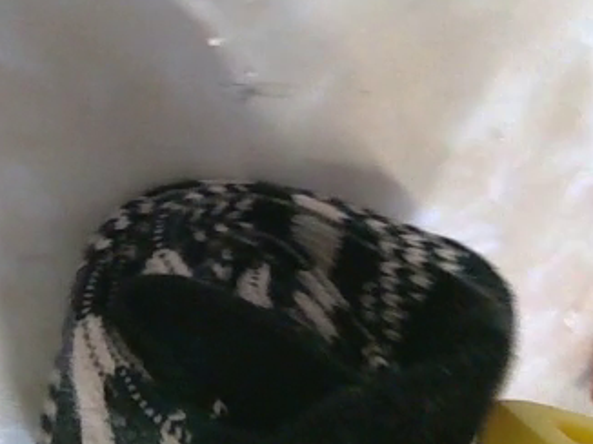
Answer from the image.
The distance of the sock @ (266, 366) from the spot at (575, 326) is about 19.7 cm.
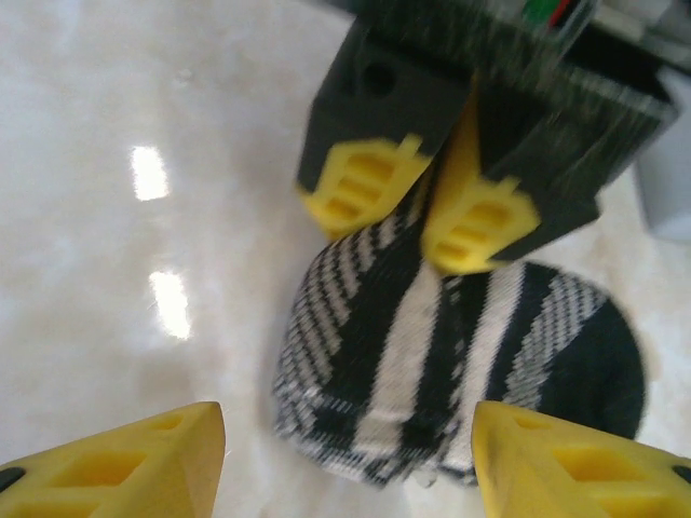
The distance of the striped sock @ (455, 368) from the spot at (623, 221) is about 17.4 cm.
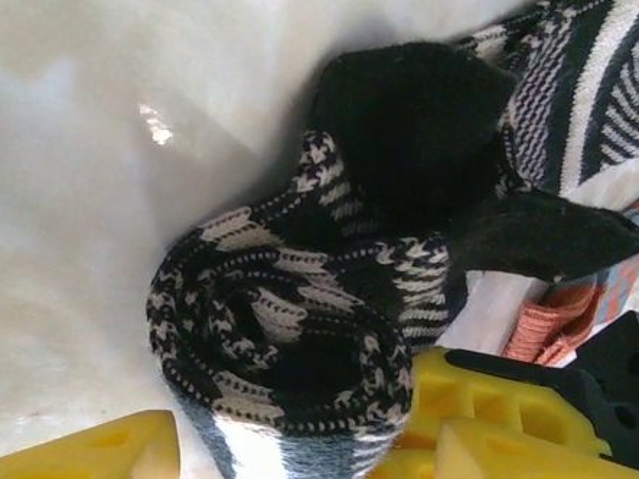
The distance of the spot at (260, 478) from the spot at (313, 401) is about 2.7 cm.
